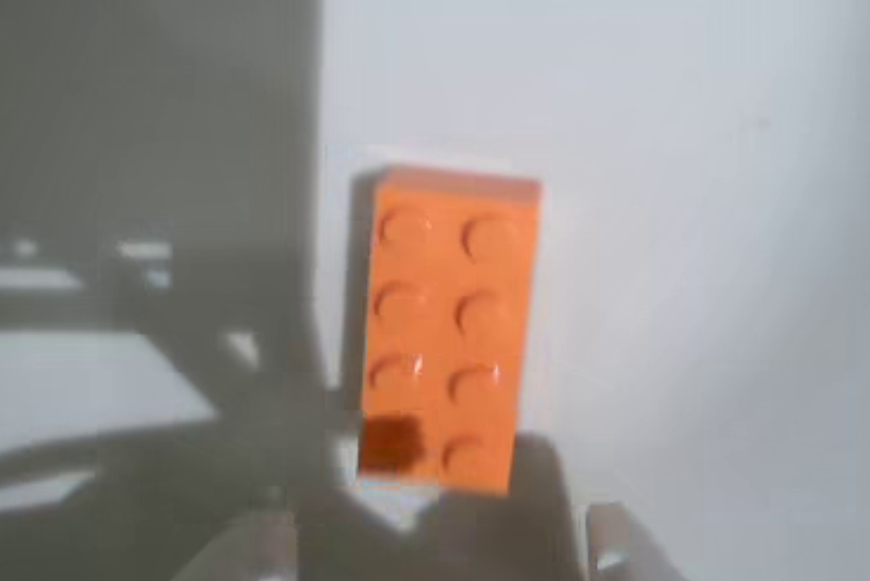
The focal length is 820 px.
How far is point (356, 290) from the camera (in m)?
0.115
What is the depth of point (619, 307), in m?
0.111
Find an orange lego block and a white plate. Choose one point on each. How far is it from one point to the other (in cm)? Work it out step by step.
Orange lego block: at (453, 333), depth ≈ 10.2 cm
White plate: at (859, 88), depth ≈ 10.2 cm
Difference in the image plane ≈ 5.8 cm
Depth difference = 10.2 - 10.2 = 0.0 cm
Straight-line distance = sqrt(difference in the image plane^2 + depth difference^2) = sqrt(5.8^2 + 0.0^2) = 5.8 cm
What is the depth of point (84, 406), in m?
0.112
